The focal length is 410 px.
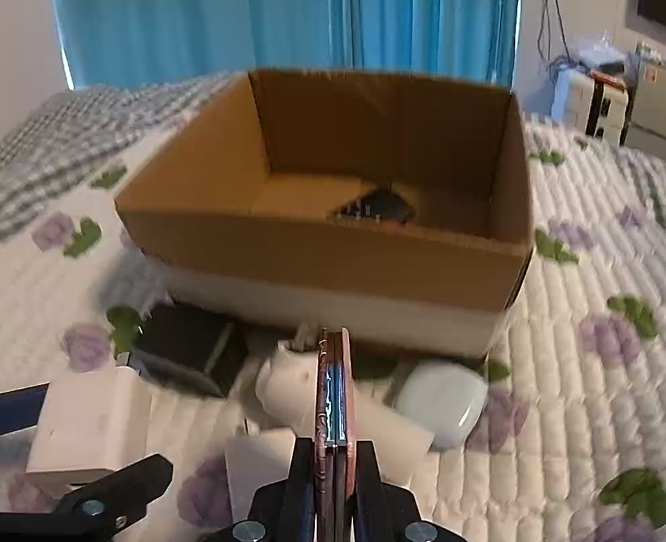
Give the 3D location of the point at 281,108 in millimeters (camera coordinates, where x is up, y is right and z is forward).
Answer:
(142, -44, 337)

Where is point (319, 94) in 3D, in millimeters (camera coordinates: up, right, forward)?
(147, -11, 320)

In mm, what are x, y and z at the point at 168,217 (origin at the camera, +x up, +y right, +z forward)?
(29, -83, 198)

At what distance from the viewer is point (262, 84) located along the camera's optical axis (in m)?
0.32

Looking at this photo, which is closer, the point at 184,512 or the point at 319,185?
the point at 184,512

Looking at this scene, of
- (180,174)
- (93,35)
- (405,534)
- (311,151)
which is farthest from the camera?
(93,35)

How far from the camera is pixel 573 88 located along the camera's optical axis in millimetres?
1299

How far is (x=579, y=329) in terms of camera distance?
23.2 centimetres

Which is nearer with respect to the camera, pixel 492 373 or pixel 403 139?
pixel 492 373

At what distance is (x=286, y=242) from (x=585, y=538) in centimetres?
19.9

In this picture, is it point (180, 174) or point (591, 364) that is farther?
point (180, 174)

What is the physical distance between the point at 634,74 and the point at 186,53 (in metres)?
1.64

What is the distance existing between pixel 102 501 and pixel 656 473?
0.23 meters

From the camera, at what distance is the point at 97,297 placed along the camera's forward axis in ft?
0.92

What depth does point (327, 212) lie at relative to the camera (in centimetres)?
34.3

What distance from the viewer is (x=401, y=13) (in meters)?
1.84

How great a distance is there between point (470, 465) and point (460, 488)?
1.4cm

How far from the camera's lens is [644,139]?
126.0 cm

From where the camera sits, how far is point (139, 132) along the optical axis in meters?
0.44

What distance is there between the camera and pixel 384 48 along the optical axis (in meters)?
2.00

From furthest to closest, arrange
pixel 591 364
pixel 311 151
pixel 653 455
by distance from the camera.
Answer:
pixel 311 151
pixel 591 364
pixel 653 455

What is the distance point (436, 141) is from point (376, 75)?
7.2cm

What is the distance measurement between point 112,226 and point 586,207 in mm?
425
